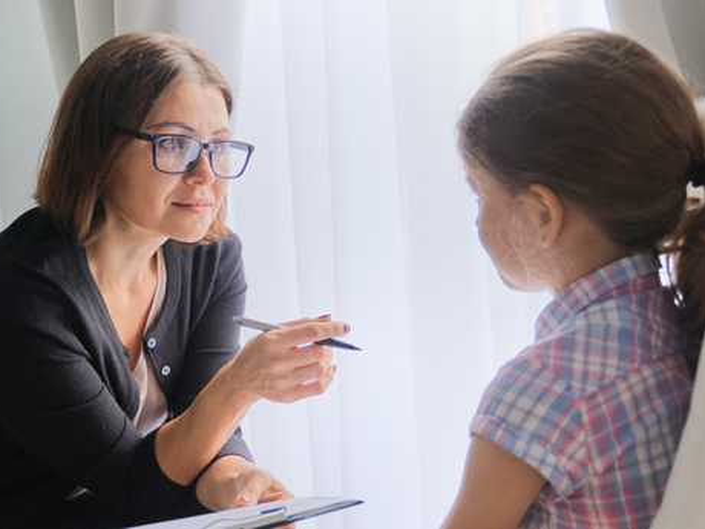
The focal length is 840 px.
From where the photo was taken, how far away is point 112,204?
127 centimetres

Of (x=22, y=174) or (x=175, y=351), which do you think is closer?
(x=175, y=351)

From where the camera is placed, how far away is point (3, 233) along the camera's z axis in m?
1.23

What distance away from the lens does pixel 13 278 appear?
1.15m

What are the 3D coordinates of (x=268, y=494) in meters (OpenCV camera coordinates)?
(-0.12, 0.32, 1.17)

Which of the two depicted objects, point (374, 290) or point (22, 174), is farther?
point (22, 174)

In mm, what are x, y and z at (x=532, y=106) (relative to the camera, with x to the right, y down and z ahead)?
(173, -152, 803)

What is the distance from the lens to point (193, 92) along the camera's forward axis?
123cm

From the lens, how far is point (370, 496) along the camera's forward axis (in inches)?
67.2

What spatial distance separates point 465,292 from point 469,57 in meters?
0.42

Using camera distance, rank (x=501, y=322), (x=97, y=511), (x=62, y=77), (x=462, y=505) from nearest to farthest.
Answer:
(x=462, y=505), (x=97, y=511), (x=501, y=322), (x=62, y=77)

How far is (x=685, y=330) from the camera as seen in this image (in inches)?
32.3

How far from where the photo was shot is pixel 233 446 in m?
1.34

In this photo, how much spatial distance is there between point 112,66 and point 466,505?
80cm

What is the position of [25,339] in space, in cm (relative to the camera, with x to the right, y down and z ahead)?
(-44, 10, 113)

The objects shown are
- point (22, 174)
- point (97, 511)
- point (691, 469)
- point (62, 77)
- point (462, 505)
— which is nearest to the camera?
point (691, 469)

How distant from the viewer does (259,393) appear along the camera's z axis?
1.12m

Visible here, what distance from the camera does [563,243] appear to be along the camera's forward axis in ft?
2.86

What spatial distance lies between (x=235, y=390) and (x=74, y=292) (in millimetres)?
280

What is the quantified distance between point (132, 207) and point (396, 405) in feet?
2.32

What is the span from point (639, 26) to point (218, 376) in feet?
2.56

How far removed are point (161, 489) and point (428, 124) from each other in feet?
2.60

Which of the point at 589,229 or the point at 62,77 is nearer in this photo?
the point at 589,229
